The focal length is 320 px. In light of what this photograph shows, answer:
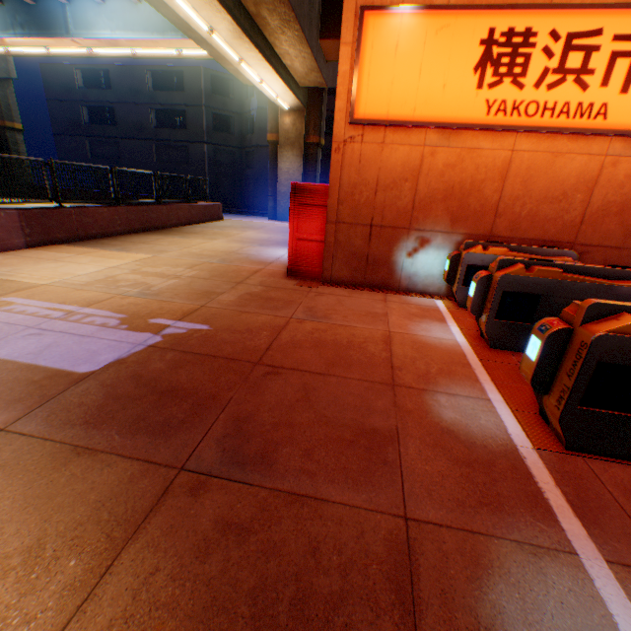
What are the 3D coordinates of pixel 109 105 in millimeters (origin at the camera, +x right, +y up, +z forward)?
(-19822, 20297, 30422)

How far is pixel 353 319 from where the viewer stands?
5.07 m

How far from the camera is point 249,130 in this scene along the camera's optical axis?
31219 millimetres

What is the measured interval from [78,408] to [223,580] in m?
1.97

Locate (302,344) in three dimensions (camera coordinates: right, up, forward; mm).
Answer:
(-174, -380, 4117)

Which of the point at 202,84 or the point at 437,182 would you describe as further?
the point at 202,84

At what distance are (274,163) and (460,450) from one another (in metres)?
20.0

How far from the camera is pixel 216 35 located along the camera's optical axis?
9781 mm

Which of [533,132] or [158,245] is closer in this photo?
[533,132]

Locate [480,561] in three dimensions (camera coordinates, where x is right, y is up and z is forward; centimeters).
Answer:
(92, -137, 176)

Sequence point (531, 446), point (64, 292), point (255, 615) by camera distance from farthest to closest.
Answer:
point (64, 292) → point (531, 446) → point (255, 615)

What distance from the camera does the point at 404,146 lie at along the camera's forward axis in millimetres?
5879

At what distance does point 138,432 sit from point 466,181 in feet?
21.0

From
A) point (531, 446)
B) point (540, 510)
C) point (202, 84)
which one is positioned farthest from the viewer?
point (202, 84)

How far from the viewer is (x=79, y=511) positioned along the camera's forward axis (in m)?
1.86

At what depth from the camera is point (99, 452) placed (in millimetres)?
2273

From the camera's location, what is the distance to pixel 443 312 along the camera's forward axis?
5766 millimetres

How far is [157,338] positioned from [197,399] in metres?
1.49

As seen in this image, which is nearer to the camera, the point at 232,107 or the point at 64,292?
the point at 64,292

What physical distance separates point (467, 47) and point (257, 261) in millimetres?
6073

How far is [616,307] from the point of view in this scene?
2.38 metres

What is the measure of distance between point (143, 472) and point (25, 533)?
60cm

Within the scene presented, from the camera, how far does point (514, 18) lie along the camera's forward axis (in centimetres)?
487
